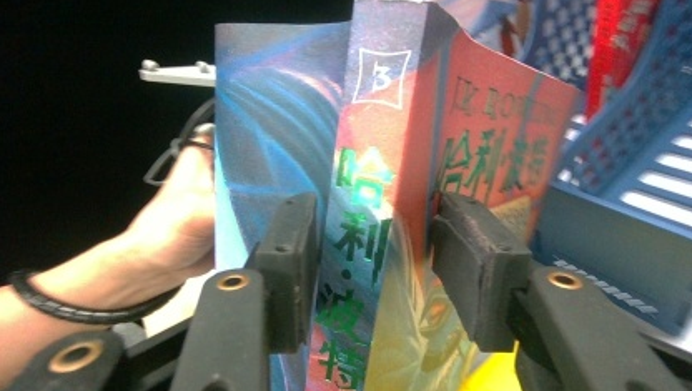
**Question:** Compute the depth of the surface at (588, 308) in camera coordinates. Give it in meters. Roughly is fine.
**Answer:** I'd estimate 0.06 meters.

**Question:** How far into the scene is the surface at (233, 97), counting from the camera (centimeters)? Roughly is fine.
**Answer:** The surface at (233, 97) sits about 15 centimeters away.

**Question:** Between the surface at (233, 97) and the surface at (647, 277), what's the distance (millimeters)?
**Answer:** That's roughly 227 millimeters.

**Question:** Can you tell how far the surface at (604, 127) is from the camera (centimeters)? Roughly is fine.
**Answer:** Roughly 24 centimeters.

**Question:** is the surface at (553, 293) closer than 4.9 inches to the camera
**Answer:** yes

